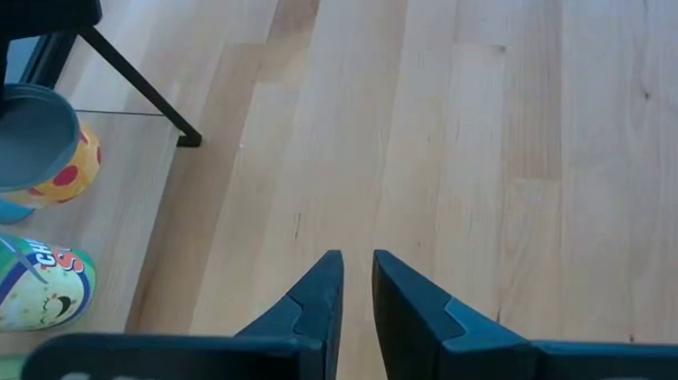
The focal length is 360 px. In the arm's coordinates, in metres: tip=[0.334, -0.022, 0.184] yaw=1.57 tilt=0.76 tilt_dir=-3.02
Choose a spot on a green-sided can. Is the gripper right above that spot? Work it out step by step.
Green-sided can: pixel (25, 277)
Going straight down, the gripper lands at: (364, 322)
Gap right in the image ~ -0.204 m
Gap up in the image ~ 0.019 m
Image right, in the arm's axes = (cos(yaw), sin(yaw)) = (cos(1.57), sin(1.57)) = (0.001, 1.000)
Image up, in the arm's axes = (-sin(yaw), cos(yaw)) = (-1.000, 0.001)
Move = gap right * image right + gap up * image up = -0.204 * (0.001, 1.000) + 0.019 * (-1.000, 0.001) = (-0.019, -0.204) m
New position = tip + move = (0.334, -0.022) + (-0.019, -0.204) = (0.315, -0.226) m
Distance to move = sqrt((-0.019)**2 + (-0.204)**2) = 0.205 m
Lined up (within 0.02 m)? 0.205 >= 0.02, so no
